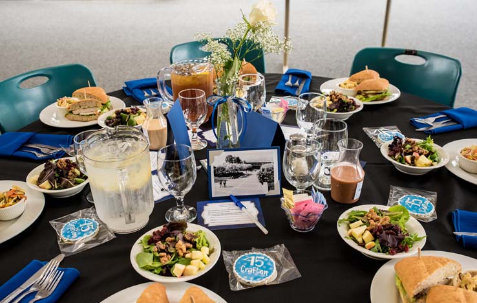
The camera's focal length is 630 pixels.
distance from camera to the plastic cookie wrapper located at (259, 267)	1.2 meters
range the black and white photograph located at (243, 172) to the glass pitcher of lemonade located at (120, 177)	0.3 meters
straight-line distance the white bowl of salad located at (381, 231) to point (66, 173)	0.7 meters
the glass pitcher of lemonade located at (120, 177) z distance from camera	1.2 meters
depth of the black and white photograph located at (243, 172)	1.4 meters
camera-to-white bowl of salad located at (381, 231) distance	1.2 meters
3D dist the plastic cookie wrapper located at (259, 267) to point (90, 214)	0.4 meters
